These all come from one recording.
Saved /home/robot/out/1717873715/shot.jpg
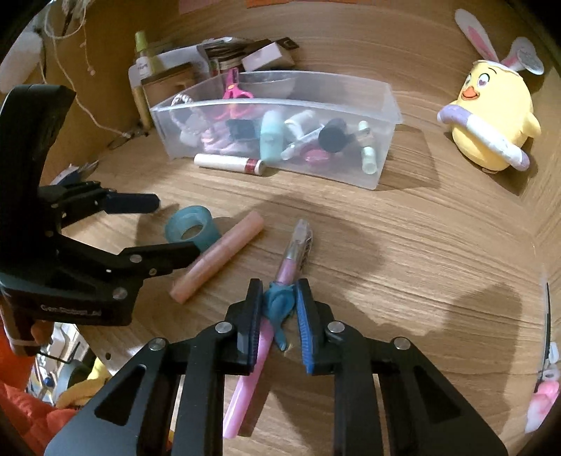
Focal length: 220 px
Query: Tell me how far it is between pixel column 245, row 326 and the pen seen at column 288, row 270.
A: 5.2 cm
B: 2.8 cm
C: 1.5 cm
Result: A
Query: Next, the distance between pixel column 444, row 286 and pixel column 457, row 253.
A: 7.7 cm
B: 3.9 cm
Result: B
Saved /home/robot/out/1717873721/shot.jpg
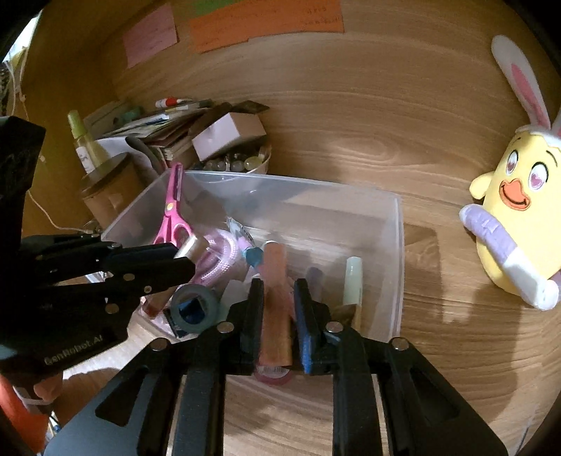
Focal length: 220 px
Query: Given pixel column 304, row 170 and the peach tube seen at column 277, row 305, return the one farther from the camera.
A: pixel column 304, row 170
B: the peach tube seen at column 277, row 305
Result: A
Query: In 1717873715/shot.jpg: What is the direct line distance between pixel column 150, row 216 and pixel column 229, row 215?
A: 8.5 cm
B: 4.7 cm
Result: A
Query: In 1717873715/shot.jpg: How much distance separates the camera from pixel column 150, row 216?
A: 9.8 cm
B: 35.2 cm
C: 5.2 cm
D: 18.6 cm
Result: D
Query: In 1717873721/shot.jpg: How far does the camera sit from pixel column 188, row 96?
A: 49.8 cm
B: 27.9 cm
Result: B
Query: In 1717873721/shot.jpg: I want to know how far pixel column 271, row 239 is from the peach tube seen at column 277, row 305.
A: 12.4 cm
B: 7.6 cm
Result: A
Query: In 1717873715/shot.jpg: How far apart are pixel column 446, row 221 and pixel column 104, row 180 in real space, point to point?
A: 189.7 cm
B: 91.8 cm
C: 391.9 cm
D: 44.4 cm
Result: D
